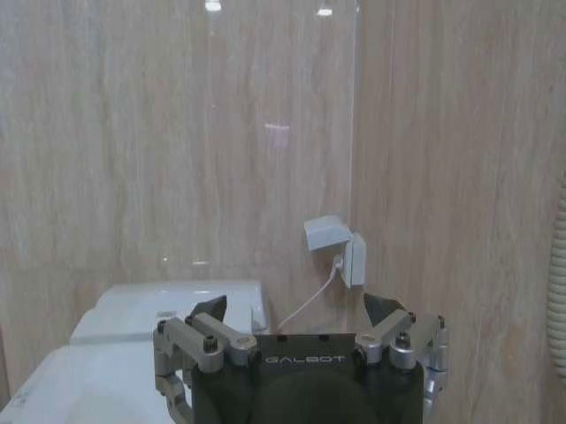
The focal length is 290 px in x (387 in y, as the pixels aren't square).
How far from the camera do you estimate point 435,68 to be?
48.7cm

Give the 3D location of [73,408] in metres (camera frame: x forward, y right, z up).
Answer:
(0.485, -0.359, -0.247)

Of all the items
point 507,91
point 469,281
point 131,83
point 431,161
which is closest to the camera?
point 507,91

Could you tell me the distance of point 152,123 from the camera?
2.693ft

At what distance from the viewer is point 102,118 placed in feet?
2.672

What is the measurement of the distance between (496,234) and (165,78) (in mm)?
812

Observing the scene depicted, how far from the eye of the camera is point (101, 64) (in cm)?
80.0

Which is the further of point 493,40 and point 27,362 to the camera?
point 27,362

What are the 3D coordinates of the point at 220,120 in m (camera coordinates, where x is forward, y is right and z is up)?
(0.830, -0.186, 0.205)

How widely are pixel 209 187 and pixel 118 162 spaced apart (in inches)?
10.32

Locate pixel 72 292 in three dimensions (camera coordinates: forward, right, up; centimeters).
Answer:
(87.3, -64.7, -17.8)

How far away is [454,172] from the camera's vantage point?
1.437 feet

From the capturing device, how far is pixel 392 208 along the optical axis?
0.628 m

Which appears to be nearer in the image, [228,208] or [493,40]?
[493,40]

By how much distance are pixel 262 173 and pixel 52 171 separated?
606 mm

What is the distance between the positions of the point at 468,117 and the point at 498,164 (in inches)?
3.08

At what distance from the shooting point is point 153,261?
87.2cm

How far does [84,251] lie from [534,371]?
3.380 feet

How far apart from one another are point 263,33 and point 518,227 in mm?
710

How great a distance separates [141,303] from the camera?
0.694 metres

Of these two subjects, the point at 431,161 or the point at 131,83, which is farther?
the point at 131,83

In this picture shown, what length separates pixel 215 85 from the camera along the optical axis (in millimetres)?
818

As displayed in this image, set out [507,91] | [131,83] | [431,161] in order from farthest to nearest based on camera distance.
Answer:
[131,83], [431,161], [507,91]
